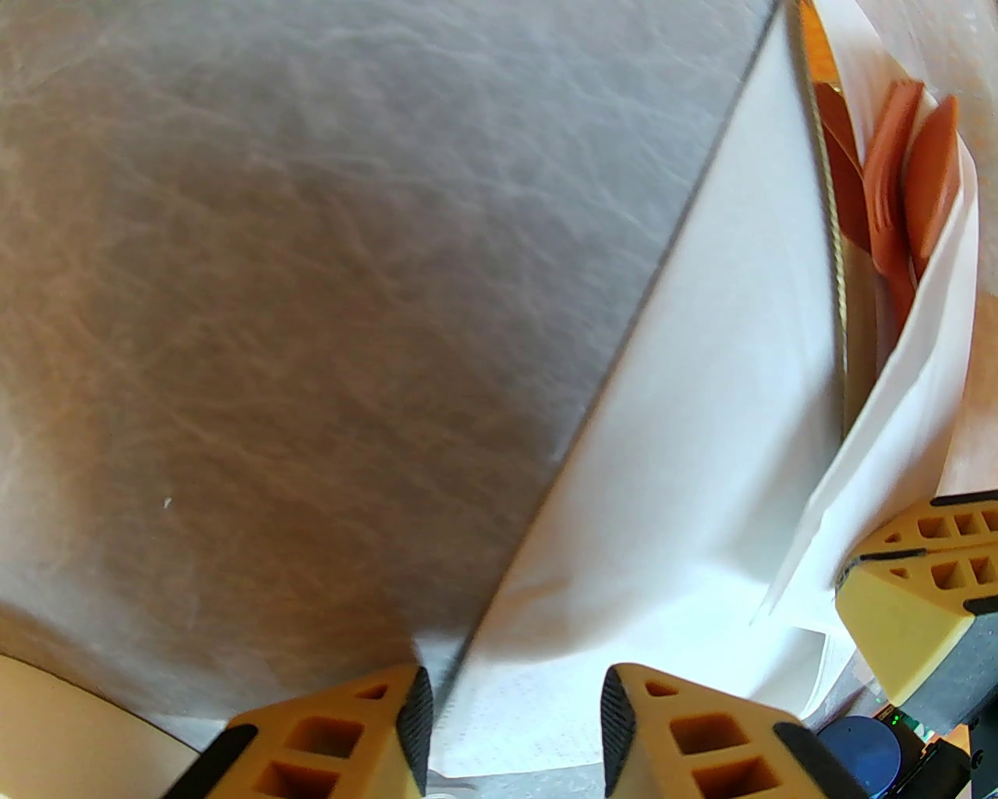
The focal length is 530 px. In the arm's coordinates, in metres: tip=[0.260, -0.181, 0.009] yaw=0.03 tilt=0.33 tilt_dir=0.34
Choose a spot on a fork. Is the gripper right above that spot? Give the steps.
Fork: pixel (890, 204)
Going straight down, the gripper lands at: (470, 649)
Error right in the picture ≈ 0.095 m
Error up in the picture ≈ 0.091 m
Picture right, in the arm's axes = (cos(yaw), sin(yaw)) = (cos(0.03), sin(0.03)) = (1.000, 0.030)
Picture up, in the arm's axes = (-sin(yaw), cos(yaw)) = (-0.030, 1.000)
Move = error right × picture right + error up × picture up = 0.095 × (1.000, 0.030) + 0.091 × (-0.030, 1.000) = (0.092, 0.094) m
Target = tip + move = (0.260, -0.181) + (0.092, 0.094) = (0.352, -0.087) m
Length of the move = √(0.092² + 0.094²) = 0.132 m
Lined up (within 0.02 m)? 0.132 ≥ 0.02, so no
